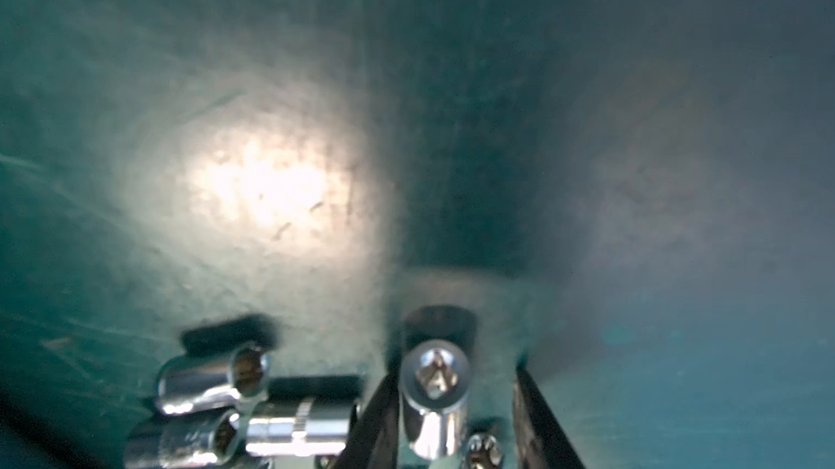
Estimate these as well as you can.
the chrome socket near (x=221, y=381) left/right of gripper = Left.
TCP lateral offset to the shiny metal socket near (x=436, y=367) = 3 mm left.
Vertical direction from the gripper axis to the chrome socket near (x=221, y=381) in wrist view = Up.
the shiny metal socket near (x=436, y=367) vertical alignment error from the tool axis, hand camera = 21 mm up.
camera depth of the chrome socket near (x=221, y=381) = 75 mm.
